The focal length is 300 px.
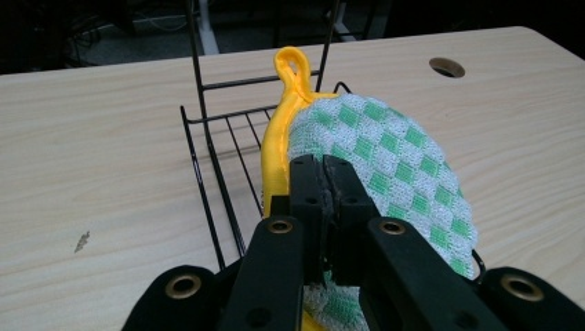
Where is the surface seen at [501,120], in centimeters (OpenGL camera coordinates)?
(24.8, 5.4, -35.3)

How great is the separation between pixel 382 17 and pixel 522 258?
1.753 metres

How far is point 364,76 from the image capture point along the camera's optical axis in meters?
0.382

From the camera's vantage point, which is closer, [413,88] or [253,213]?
[253,213]

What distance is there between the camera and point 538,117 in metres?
0.364

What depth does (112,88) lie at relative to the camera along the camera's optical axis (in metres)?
0.316

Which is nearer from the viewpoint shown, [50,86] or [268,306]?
[268,306]

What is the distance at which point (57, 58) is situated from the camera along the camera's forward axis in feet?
4.012

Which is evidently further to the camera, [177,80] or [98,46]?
[98,46]

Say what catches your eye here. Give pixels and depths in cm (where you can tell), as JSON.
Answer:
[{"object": "round green pot holder", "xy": [387, 166], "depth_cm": 13.6}, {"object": "wire rack", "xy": [214, 173]}]

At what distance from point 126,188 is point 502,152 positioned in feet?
1.213

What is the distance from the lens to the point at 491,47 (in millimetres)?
469

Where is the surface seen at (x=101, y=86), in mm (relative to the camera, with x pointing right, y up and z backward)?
(-204, 85, -317)

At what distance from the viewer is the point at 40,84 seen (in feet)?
1.009

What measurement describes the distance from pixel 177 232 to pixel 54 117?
179mm

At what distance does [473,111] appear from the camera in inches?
14.14

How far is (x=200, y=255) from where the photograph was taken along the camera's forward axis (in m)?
0.216

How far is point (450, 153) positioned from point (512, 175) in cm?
6.2
